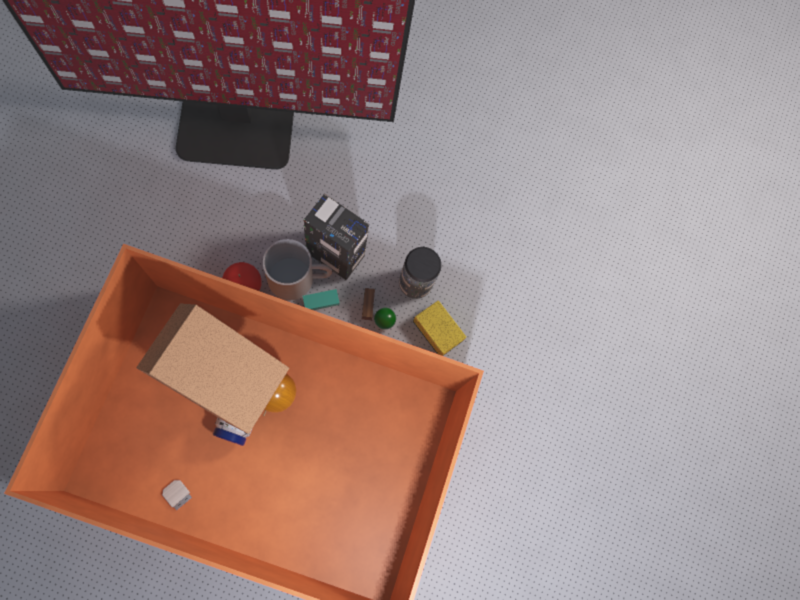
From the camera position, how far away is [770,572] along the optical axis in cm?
131.4

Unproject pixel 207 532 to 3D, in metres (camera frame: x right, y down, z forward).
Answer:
(-0.330, 0.399, 1.239)

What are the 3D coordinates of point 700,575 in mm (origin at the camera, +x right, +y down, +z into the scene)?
(541, 496, 1301)

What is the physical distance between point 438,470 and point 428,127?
694 millimetres

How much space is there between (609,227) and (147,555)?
1057 mm

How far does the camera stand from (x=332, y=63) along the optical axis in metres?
1.199

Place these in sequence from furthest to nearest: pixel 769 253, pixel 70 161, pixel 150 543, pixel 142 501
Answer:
pixel 769 253 > pixel 70 161 > pixel 142 501 > pixel 150 543

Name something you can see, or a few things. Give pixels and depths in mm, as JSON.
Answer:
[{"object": "sponge", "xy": [439, 328], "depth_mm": 1336}, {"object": "ball", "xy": [385, 318], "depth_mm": 1326}]

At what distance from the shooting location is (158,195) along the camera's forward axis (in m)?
1.388

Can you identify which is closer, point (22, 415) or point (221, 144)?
point (22, 415)

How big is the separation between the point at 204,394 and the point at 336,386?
12.11 inches

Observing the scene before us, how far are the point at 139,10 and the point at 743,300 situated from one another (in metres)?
1.221

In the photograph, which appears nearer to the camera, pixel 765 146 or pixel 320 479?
pixel 320 479

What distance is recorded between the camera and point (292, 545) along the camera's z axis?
1246 millimetres

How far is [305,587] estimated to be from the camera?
1098mm

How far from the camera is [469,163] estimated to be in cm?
146.7

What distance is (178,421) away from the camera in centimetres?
128.1

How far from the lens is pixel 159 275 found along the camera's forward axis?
1241 mm
